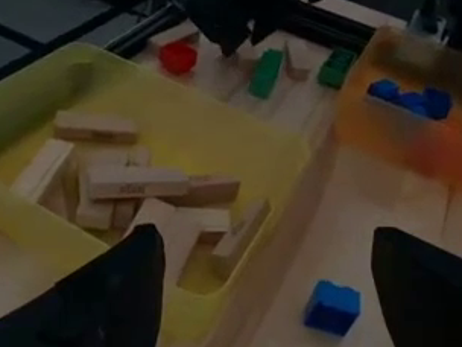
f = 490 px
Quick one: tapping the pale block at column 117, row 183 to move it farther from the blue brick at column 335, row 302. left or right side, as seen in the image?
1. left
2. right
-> 2
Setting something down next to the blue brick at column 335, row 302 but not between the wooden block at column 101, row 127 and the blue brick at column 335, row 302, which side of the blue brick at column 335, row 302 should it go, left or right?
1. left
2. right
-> 2
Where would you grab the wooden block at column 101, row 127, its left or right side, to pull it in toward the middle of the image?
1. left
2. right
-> 2
